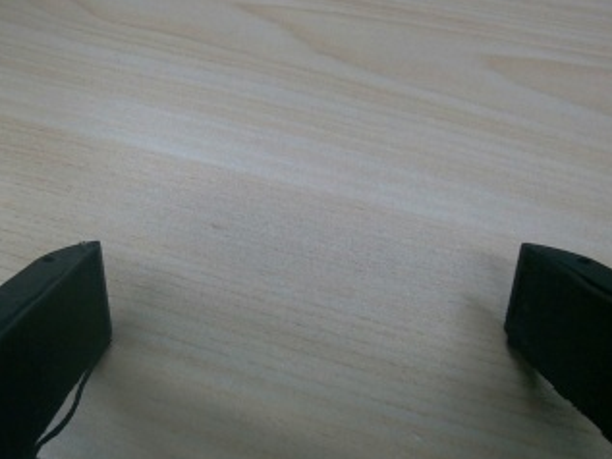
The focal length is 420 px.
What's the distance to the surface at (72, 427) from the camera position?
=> ~9 cm
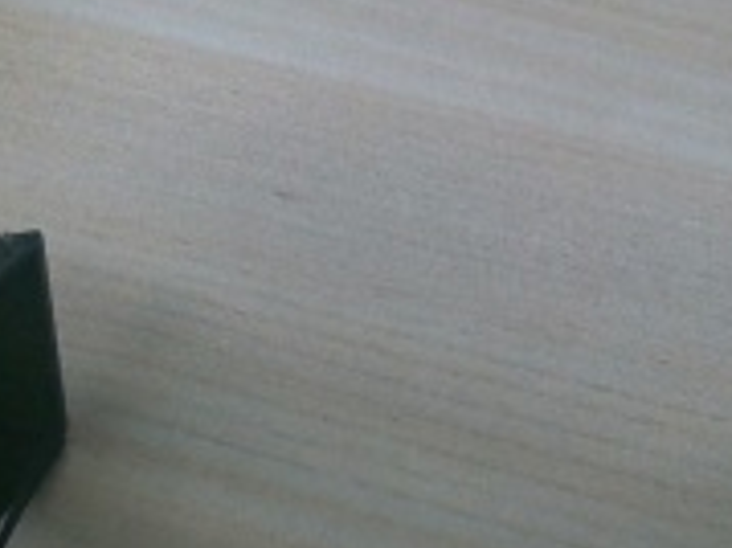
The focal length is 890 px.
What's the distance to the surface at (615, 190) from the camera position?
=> ~11 cm
